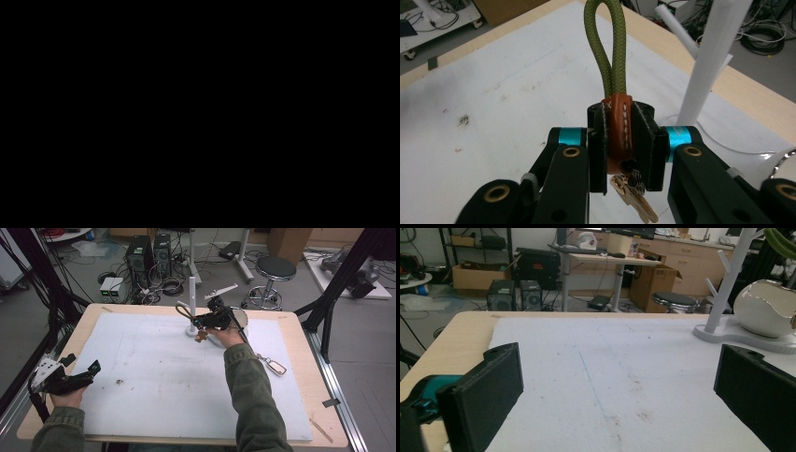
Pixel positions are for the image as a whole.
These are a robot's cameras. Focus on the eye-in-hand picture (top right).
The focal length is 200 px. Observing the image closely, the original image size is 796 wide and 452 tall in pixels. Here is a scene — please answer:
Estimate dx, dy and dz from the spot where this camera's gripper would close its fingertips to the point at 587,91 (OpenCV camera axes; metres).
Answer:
(-0.025, -0.042, 0.226)

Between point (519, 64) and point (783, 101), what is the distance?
0.449 m

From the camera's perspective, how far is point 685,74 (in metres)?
0.331

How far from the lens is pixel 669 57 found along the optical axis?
364 millimetres

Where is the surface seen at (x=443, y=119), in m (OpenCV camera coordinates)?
(-0.266, 0.014, 0.347)

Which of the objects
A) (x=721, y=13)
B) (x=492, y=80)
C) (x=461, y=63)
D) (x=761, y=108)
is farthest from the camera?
(x=461, y=63)

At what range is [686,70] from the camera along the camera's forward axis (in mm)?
339

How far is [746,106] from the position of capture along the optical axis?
30.2 cm

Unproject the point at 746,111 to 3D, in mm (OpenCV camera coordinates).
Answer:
(219, -1, 297)

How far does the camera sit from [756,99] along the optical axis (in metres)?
0.307

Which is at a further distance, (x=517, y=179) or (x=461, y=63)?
(x=461, y=63)

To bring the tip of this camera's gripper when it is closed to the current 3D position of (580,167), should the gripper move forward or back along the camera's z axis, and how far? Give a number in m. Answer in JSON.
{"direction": "back", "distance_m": 0.050}

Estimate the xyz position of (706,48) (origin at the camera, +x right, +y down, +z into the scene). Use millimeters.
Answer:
(79, -46, 146)

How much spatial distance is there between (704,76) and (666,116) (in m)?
0.134

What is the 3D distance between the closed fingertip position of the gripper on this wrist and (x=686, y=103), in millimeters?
125

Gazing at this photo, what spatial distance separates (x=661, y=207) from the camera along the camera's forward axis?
230 mm

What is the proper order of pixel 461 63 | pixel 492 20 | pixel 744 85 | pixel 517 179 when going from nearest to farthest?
pixel 517 179 → pixel 744 85 → pixel 461 63 → pixel 492 20

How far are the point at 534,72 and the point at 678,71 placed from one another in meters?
0.259

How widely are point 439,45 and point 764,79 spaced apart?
225.8 cm

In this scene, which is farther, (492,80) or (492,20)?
(492,20)

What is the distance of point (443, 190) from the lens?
277 mm

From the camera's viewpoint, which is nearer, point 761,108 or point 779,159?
point 779,159

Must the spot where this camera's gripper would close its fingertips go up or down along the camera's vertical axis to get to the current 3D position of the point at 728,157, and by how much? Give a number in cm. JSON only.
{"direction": "down", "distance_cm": 4.5}

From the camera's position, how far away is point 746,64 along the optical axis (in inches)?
44.20

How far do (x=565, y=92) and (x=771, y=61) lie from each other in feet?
4.253

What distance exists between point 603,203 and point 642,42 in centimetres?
30.1

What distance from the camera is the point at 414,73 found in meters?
0.451
